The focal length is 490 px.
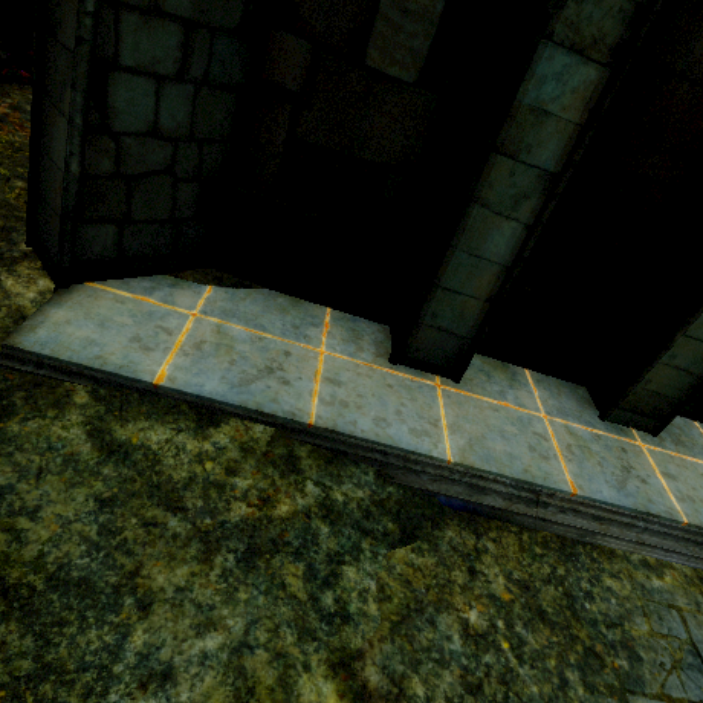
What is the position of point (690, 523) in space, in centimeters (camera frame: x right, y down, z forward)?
(293, 150, 407)

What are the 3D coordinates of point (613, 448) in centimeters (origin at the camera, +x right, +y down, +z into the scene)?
(253, 95, 460)

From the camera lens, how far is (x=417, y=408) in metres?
4.13

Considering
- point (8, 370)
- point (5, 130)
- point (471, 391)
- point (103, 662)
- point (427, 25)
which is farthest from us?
point (5, 130)

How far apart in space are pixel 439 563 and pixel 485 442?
1.15 metres

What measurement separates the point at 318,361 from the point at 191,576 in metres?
2.05

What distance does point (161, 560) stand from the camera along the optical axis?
2632mm

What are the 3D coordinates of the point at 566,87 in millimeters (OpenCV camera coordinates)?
(1492, -1806, 3489)

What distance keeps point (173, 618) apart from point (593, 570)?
10.2 feet

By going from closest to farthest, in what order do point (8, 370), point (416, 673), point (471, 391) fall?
point (416, 673), point (8, 370), point (471, 391)

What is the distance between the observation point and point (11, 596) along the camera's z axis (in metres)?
2.29

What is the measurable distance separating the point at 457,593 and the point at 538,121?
335cm

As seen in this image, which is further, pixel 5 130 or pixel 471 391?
pixel 5 130

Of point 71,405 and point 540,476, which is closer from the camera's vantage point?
point 71,405

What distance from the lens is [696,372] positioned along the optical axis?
180 inches

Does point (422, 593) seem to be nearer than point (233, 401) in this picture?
Yes

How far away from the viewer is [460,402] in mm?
4397

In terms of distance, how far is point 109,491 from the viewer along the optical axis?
9.43 feet

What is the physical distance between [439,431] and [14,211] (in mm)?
4180

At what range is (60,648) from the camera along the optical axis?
86.1 inches

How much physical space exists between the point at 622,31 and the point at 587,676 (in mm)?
4209

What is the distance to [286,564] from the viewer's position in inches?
114

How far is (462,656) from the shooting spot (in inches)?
111
